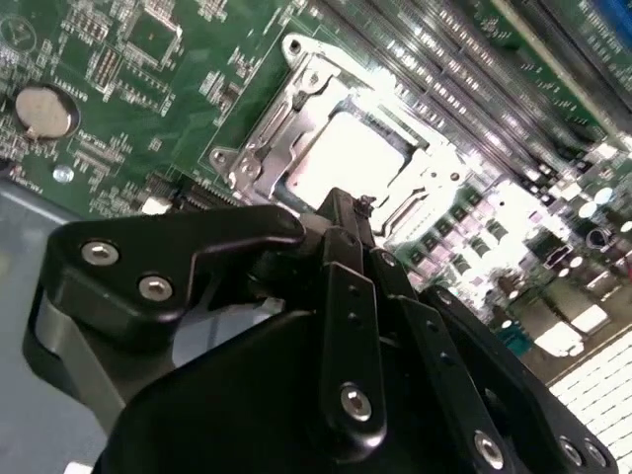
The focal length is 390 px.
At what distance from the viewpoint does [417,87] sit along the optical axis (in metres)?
0.163

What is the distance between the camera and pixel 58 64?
150 millimetres

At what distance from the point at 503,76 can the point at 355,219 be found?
3.63 inches

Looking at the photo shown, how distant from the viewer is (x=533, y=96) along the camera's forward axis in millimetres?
168

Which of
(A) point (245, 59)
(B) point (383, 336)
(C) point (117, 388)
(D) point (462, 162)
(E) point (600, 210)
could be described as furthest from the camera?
(E) point (600, 210)

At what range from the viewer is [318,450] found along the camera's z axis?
0.060 m

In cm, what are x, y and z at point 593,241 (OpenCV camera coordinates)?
(14.2, 0.3, 19.6)

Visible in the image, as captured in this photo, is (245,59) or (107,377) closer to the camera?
(107,377)

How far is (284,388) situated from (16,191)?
169 mm

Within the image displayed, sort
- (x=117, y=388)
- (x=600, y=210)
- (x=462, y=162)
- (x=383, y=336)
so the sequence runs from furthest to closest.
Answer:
(x=600, y=210) > (x=462, y=162) > (x=383, y=336) > (x=117, y=388)

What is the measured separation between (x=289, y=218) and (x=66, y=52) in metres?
0.115

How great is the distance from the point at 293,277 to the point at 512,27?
0.358ft

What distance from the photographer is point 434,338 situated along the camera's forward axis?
0.294ft

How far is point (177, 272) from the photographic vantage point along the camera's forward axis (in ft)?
0.252

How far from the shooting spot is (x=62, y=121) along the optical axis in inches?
6.12

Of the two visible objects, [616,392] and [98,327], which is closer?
[98,327]

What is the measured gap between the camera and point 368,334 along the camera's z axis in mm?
81

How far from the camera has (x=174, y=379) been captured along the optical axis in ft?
0.204

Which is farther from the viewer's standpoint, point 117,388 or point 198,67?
point 198,67

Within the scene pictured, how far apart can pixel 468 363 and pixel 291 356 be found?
52 millimetres

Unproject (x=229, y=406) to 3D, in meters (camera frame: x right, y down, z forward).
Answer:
(-0.014, 0.027, 0.062)

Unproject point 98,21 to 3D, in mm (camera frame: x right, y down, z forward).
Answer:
(-81, -80, 144)

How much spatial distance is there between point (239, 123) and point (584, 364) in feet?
0.707
